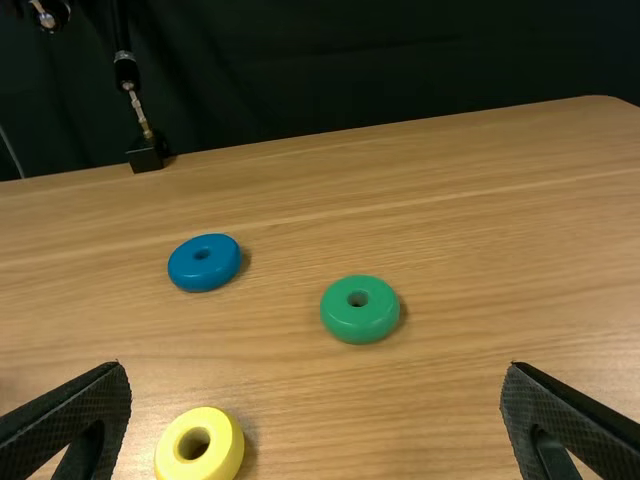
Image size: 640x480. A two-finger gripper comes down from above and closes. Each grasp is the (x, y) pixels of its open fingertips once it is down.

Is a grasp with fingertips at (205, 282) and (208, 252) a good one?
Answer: No

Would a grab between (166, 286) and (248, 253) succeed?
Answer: Yes

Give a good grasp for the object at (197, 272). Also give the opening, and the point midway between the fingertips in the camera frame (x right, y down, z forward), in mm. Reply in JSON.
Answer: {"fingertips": [[160, 284], [251, 250]], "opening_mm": 88, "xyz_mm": [-99, 24, 363]}

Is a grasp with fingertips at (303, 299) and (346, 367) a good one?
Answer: No

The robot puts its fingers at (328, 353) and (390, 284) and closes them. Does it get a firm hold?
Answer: Yes

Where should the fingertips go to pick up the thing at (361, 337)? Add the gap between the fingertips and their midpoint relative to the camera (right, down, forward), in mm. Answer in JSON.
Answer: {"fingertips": [[307, 319], [413, 311]], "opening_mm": 79, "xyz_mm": [35, 55, 291]}

